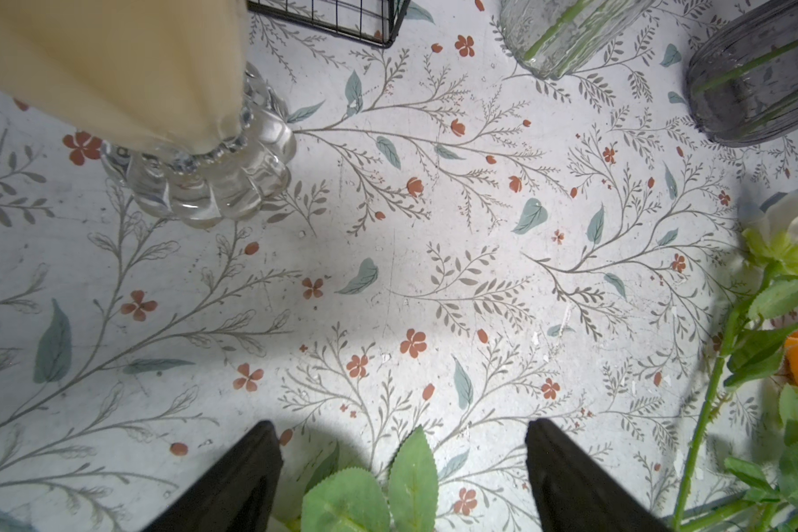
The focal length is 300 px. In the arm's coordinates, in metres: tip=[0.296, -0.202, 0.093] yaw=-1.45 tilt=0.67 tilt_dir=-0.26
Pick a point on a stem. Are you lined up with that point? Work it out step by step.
Stem: pixel (735, 72)
Where the gripper would land if lowered straight down: (360, 380)
Offset right in the picture: about 0.299 m
Offset up in the picture: about 0.218 m
Picture right, in the arm's axes = (cos(yaw), sin(yaw)) = (cos(-1.45), sin(-1.45)) = (0.121, -0.993)
Picture up, in the arm's axes = (-sin(yaw), cos(yaw)) = (0.993, 0.121)
Move = offset right * picture right + offset up * picture up = 0.299 * (0.121, -0.993) + 0.218 * (0.993, 0.121) = (0.253, -0.271) m
Goal = tip + move = (0.296, -0.202) + (0.253, -0.271) = (0.549, -0.473) m
Length of the move = sqrt(0.253^2 + (-0.271)^2) = 0.371 m
Lined up (within 0.02 m)? 0.371 >= 0.02, so no
